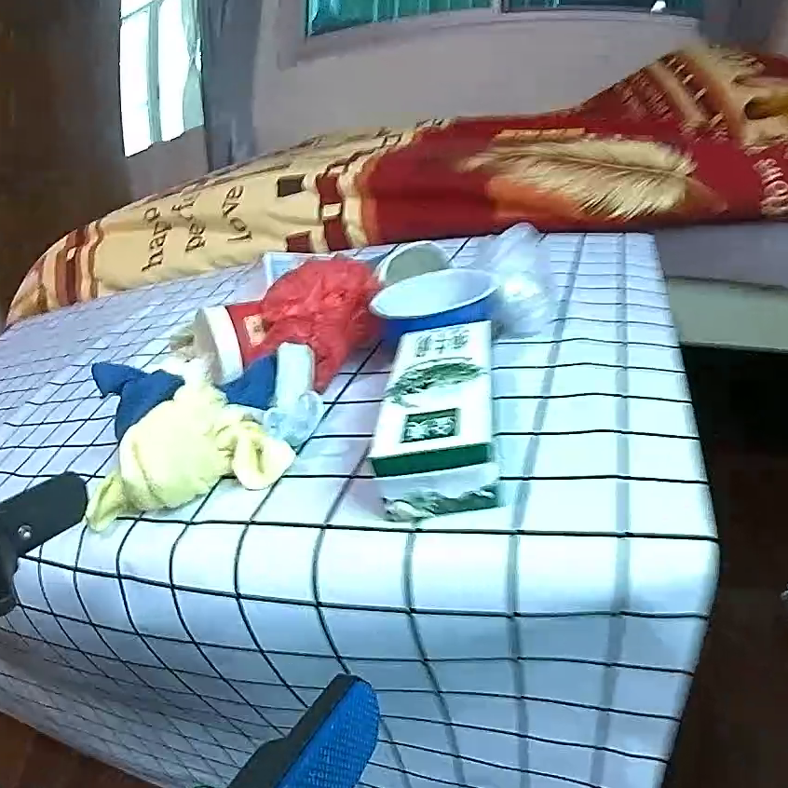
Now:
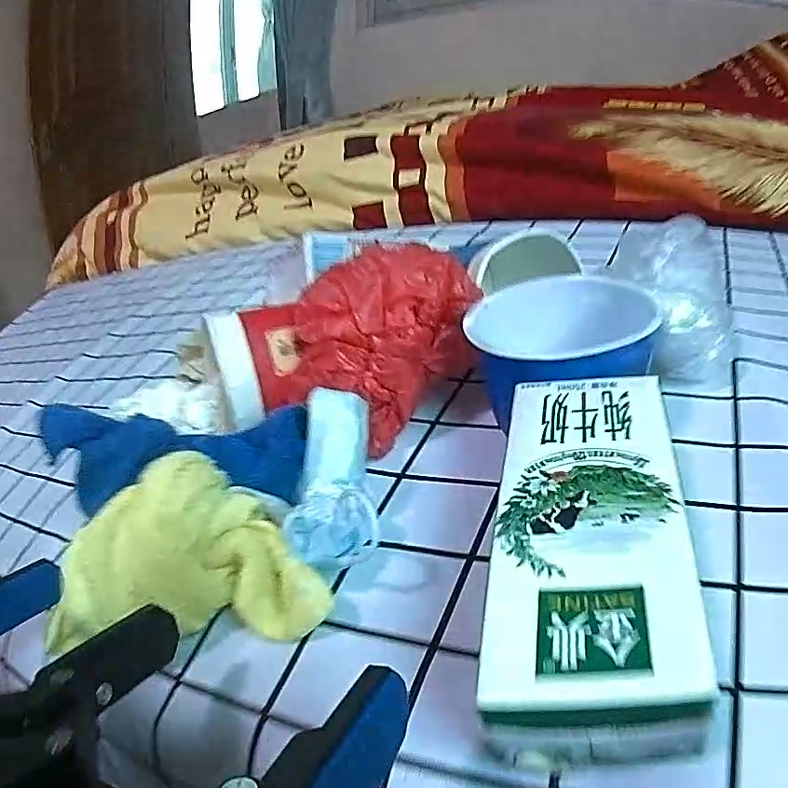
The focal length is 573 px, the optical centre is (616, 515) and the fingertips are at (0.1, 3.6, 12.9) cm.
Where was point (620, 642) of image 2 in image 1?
[444, 427]
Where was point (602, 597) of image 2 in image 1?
[437, 413]
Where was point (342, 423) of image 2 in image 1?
[300, 360]
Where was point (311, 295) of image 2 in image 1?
[274, 291]
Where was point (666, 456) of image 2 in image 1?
[483, 355]
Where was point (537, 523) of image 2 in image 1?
[409, 390]
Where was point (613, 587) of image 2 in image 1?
[443, 409]
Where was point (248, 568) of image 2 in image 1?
[240, 447]
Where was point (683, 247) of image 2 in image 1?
[516, 244]
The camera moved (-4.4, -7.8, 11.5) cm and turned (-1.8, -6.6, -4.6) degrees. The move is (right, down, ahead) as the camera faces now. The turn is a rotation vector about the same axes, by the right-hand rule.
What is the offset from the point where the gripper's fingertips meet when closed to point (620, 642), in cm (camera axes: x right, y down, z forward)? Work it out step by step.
Same point in image 1: (444, 427)
Lens distortion: small
Without the rotation = (444, 427) rotated by (1.8, 6.6, 4.6) degrees = (521, 400)
Shift in y = 400 - 642 = -242 px
Pixels from centre = 400 - 515 = -115 px
Depth = (focal length × move down - pixels from centre × move ahead) / shift = (573 × (-7.8) - (-115) × 11.5) / (-242) = (-4469.4 - (-1322.5)) / (-242) = -3146.9 / (-242) = 13.0 cm
Right of the camera = (x - centre x) × depth / focal length = (620 - 616) × 13.0 / 573 = 0.1 cm
Down from the camera = (y - centre y) × depth / focal length = (642 - 515) × 13.0 / 573 = 2.9 cm
From the fingertips = (right, down, depth) - fingertips = (0.1, 2.9, 13.0) - (0.1, 3.6, 12.9) = (0.0, -0.7, 0.1) cm
Would closing now pinch that exact spot? yes
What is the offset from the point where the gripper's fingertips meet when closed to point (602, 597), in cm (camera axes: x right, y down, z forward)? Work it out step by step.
Same point in image 1: (437, 413)
Lens distortion: small
Without the rotation = (437, 413) rotated by (1.8, 6.6, 4.6) degrees = (515, 386)
Shift in y = 386 - 597 = -211 px
Pixels from centre = 386 - 515 = -129 px
Depth = (focal length × move down - pixels from centre × move ahead) / shift = (573 × (-7.8) - (-129) × 11.5) / (-211) = (-4469.4 - (-1483.5)) / (-211) = -2985.9 / (-211) = 14.2 cm
Right of the camera = (x - centre x) × depth / focal length = (602 - 616) × 14.2 / 573 = -0.3 cm
Down from the camera = (y - centre y) × depth / focal length = (597 - 515) × 14.2 / 573 = 2.0 cm
From the fingertips = (right, down, depth) - fingertips = (-0.3, 2.0, 14.2) - (0.1, 3.6, 12.9) = (-0.4, -1.6, 1.3) cm
Would closing now pinch that exact spot? no
